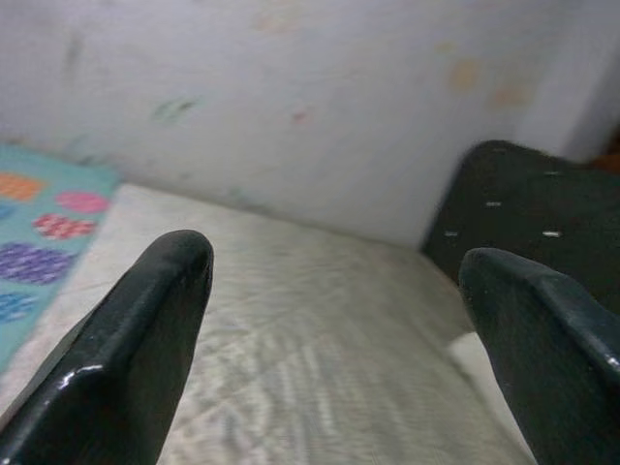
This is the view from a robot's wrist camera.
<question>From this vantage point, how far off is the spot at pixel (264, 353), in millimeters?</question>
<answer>Roughly 778 mm from the viewpoint.</answer>
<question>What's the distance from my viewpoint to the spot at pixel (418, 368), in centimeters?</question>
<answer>It's 91.8 cm away.</answer>
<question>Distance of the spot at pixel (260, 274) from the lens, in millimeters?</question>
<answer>It's 1058 mm away.</answer>
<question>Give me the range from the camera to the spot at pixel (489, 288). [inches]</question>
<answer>Maybe 3.5 in.</answer>
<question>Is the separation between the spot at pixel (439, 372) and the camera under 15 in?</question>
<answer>No.</answer>
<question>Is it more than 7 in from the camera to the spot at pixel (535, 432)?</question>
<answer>No.</answer>
